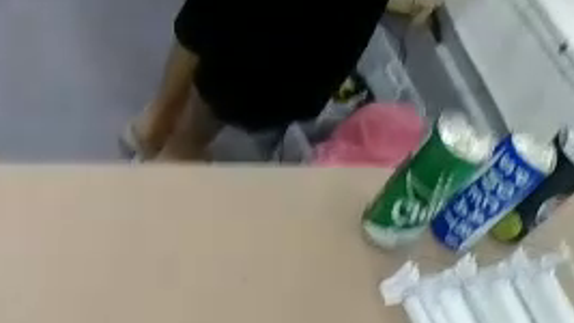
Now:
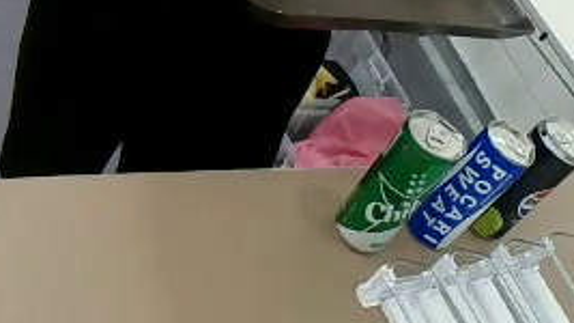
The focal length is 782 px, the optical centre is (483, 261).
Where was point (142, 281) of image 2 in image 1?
[175, 270]
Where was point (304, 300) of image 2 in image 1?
[329, 295]
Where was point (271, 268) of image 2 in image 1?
[299, 263]
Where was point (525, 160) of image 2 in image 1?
[546, 167]
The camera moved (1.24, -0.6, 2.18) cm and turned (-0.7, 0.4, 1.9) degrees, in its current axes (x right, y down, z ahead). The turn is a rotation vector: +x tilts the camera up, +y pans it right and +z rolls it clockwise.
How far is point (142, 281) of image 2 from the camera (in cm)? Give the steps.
Same point in image 1: (175, 270)
Lens distortion: too large to triangulate
Depth by eye: about 51.1 cm
